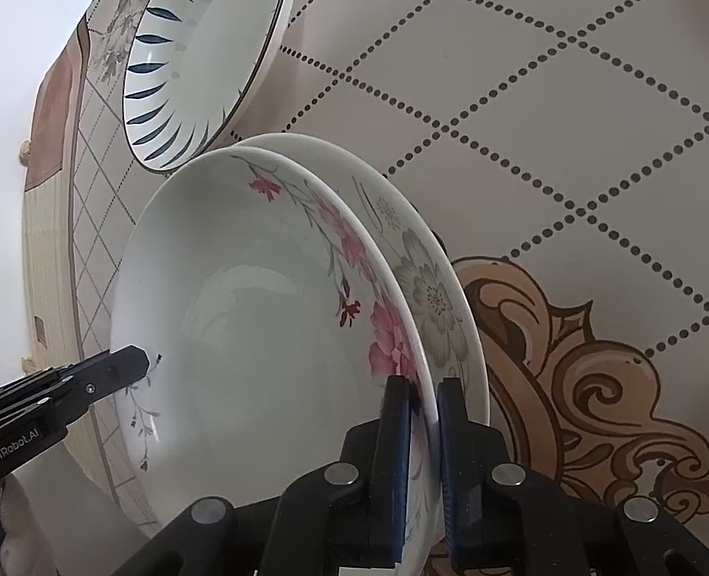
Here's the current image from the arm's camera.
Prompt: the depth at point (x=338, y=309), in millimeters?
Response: Roughly 156 millimeters from the viewpoint.

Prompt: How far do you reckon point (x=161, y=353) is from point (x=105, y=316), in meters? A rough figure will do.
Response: I'd say 0.23 meters.

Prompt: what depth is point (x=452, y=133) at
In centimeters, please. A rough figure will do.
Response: The depth is 16 centimeters.

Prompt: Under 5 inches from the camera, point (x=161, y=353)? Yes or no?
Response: no

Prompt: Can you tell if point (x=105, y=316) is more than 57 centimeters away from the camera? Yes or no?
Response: no

